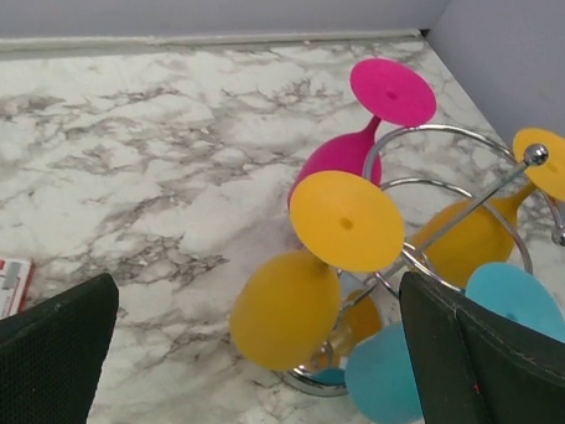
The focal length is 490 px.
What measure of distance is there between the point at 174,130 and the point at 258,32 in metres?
0.264

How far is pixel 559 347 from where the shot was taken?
0.087 m

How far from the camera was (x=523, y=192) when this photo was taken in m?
0.400

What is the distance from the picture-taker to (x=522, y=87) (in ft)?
2.742

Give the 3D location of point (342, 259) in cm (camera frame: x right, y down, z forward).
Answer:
(3.5, 2.8, 28.0)

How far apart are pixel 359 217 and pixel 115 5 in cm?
50.3

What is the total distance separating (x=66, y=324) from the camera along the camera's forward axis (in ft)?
0.368

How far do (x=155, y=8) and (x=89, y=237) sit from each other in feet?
1.139

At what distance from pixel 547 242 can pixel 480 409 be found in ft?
2.385

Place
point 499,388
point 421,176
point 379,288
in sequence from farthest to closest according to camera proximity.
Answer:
1. point 421,176
2. point 379,288
3. point 499,388

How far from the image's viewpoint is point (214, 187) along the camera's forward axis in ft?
1.899

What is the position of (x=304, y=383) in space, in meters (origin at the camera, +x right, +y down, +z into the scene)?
(0.021, 0.168, 0.470)

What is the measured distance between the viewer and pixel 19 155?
1.700 feet

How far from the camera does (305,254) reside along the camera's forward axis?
13.90 inches

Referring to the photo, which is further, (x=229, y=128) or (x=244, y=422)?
(x=229, y=128)

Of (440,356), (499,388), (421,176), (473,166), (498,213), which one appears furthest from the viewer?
(473,166)

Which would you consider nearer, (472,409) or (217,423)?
(472,409)

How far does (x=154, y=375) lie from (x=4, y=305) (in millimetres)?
144

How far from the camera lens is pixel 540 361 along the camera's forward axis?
0.261 ft

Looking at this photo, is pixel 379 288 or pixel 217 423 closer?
pixel 217 423

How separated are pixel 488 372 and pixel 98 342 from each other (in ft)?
0.324

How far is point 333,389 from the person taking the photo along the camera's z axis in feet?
1.569

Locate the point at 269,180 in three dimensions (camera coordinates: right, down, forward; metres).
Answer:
(-0.016, -0.039, 0.613)
